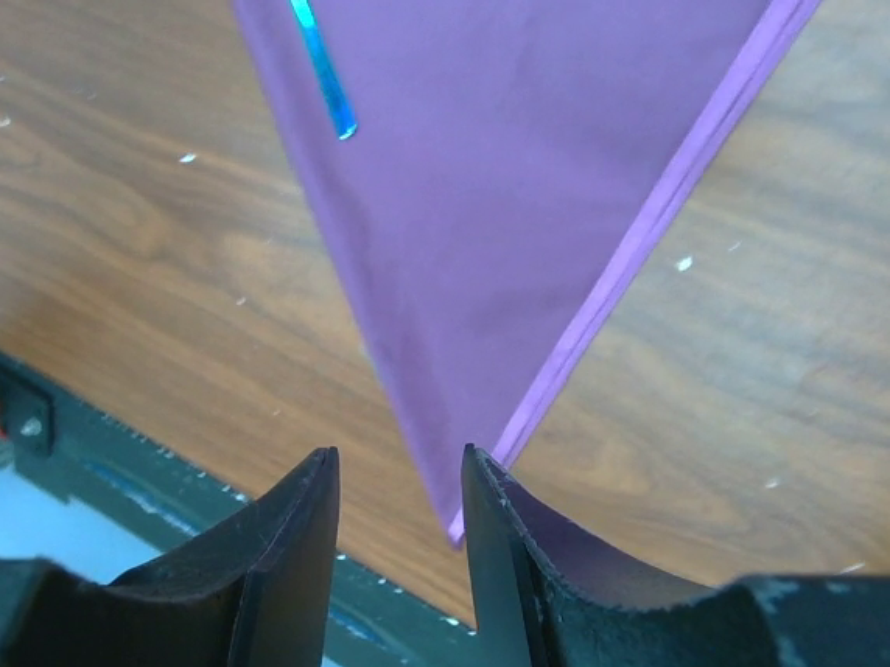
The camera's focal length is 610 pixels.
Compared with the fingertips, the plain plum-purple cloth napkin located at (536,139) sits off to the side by six centimetres to the right.
